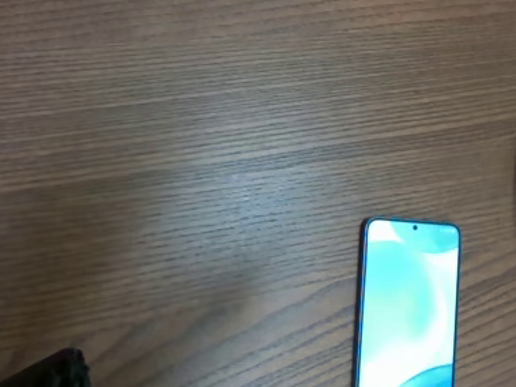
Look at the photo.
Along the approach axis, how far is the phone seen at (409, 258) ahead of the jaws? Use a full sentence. The fingertips would draw even with the phone after a forward move of 0.194 metres.
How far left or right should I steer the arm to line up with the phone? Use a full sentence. Measured sideways from the fingers, the position of the phone is 0.074 metres right.
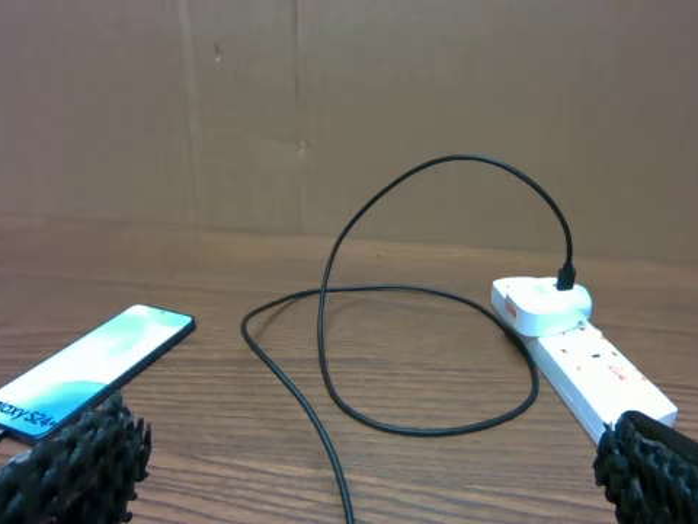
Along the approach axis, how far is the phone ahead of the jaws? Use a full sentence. The fingertips would draw even with the phone after a forward move of 0.212 metres.
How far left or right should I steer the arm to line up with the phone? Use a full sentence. Measured sideways from the fingers, the position of the phone is 0.241 metres left.
